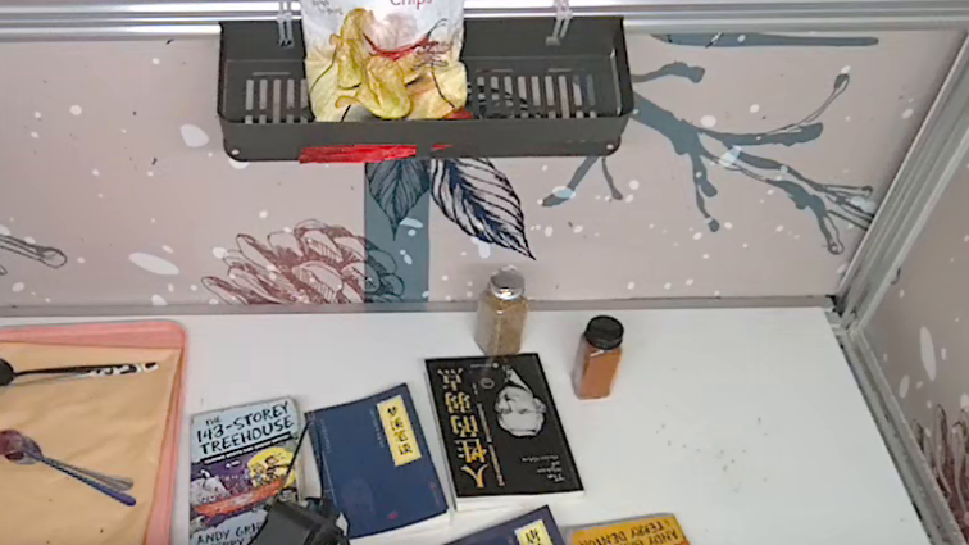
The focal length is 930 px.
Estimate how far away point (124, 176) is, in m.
1.12
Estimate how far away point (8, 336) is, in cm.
120.4
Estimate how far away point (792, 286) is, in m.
1.26
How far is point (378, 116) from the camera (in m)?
0.88
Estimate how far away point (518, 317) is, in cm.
112.9
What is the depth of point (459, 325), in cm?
120.5
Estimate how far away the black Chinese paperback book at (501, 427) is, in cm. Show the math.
Opposite edges: (442, 440), (560, 414)
True size ≈ 14.5 cm
Size in the image = sqrt((560 - 442)^2 + (440 - 414)^2) = 121 px
Distance from the camera = focal length * true size / size in the image = 930 * 14.5 / 121 = 111.4 cm
